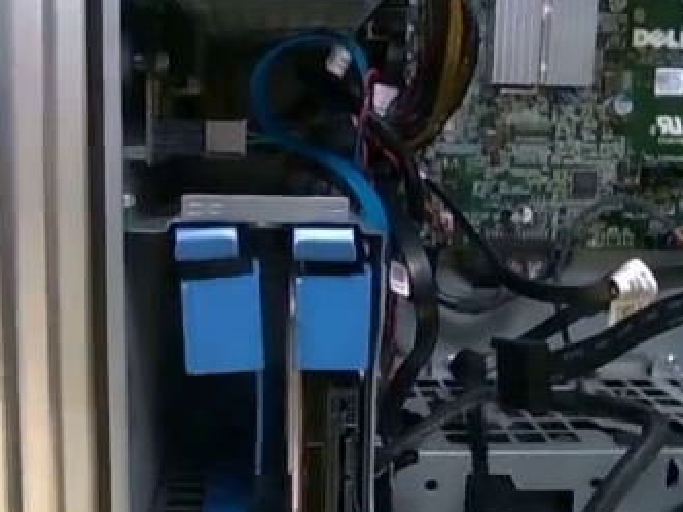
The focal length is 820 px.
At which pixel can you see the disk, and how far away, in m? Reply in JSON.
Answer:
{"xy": [328, 473], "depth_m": 0.233}

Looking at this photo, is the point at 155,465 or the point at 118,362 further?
the point at 155,465

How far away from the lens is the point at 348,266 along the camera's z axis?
221mm

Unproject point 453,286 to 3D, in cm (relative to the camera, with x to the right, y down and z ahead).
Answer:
(4.9, 1.4, 36.4)

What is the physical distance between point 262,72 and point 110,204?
3.55 inches

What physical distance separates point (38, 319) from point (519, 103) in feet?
0.767

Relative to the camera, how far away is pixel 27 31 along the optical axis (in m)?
0.346

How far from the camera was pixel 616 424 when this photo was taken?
0.322 meters

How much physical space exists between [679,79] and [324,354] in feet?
0.746

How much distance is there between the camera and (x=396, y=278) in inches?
10.42

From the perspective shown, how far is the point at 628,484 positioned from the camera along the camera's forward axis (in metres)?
0.295

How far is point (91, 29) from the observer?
1.145 ft

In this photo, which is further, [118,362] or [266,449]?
[266,449]

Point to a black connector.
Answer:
(517,364)

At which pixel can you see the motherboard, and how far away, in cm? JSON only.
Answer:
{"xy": [626, 81], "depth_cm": 35.4}

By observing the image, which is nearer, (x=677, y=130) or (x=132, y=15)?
(x=132, y=15)

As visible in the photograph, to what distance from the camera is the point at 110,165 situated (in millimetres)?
196

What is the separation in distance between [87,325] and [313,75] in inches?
6.58

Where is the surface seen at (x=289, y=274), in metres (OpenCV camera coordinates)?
(-0.015, 0.005, 0.223)

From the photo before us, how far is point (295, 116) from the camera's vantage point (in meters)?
0.285
